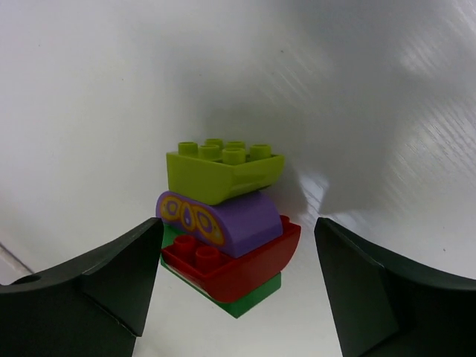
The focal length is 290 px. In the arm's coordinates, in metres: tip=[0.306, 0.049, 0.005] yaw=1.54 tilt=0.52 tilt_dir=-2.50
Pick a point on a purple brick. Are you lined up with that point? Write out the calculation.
Purple brick: at (236, 226)
Spot straight below the gripper: (237, 224)
Offset right in the image ≈ 0.009 m
Offset up in the image ≈ 0.016 m
Image right, in the arm's axes = (cos(yaw), sin(yaw)) = (cos(1.54), sin(1.54)) = (0.031, 1.000)
Image up, in the arm's axes = (-sin(yaw), cos(yaw)) = (-1.000, 0.031)
Move = offset right × image right + offset up × image up = 0.009 × (0.031, 1.000) + 0.016 × (-1.000, 0.031) = (-0.016, 0.009) m
Target = tip + move = (0.306, 0.049) + (-0.016, 0.009) = (0.290, 0.058) m
Length of the move = √((-0.016)² + 0.009²) = 0.018 m
Lined up (within 0.02 m)? 0.018 < 0.02, so yes
